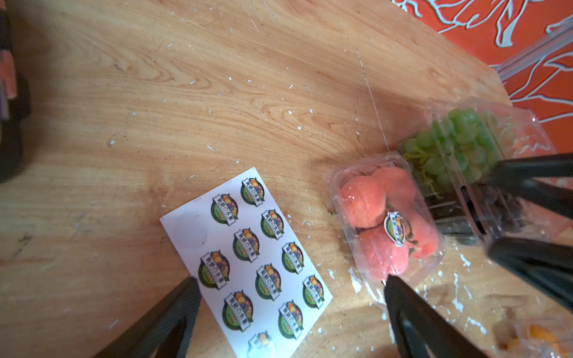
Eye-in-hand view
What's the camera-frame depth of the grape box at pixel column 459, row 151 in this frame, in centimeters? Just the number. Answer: 20.4
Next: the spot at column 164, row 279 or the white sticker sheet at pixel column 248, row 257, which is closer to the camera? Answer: spot at column 164, row 279
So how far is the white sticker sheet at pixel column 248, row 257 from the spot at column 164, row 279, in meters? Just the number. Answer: 0.051
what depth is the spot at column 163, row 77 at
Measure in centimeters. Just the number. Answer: 16.1
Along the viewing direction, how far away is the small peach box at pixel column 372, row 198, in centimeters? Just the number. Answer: 17.4
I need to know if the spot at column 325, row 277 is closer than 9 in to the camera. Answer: yes
